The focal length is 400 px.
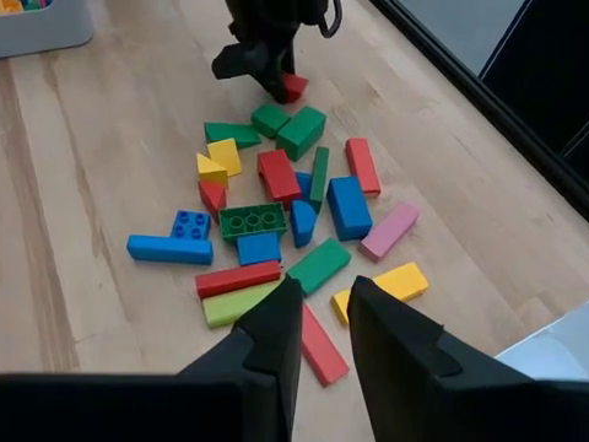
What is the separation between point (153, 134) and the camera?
0.463m

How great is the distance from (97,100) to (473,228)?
0.469 meters

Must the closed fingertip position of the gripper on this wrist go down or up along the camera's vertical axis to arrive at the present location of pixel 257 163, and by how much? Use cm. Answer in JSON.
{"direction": "up", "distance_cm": 8.4}

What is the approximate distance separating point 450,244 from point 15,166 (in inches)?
18.71

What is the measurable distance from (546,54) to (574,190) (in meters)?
1.266

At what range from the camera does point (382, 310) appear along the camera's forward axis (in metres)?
0.083

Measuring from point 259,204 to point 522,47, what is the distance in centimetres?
155.3

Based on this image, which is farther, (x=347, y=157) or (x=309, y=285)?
(x=347, y=157)

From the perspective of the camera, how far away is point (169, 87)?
0.508m

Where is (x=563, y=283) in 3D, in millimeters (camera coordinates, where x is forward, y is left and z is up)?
(406, -278, -64)

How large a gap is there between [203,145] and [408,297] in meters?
0.281

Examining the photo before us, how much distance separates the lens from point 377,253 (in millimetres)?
389

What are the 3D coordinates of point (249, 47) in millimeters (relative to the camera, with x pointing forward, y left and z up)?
(409, 46, 180)

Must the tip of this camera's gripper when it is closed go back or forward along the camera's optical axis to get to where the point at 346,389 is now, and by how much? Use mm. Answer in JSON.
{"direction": "forward", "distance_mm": 224}

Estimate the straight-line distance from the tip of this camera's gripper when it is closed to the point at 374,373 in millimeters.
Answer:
30

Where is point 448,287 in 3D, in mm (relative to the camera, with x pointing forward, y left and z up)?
(392, -153, -66)

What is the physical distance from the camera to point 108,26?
0.563 metres

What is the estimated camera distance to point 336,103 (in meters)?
0.519

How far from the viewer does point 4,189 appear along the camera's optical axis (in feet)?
1.332

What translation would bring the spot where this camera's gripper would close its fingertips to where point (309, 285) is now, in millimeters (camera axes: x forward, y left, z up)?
(256, -4, -40)

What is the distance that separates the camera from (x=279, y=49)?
1.481 ft

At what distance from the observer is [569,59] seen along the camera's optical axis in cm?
135.2

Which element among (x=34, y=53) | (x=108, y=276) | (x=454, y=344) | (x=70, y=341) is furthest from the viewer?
(x=34, y=53)

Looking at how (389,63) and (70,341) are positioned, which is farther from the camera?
(389,63)

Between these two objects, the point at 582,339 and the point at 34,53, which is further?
the point at 34,53

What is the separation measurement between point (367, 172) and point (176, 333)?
0.849 feet

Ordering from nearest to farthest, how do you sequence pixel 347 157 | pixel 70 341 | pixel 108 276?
pixel 70 341
pixel 108 276
pixel 347 157
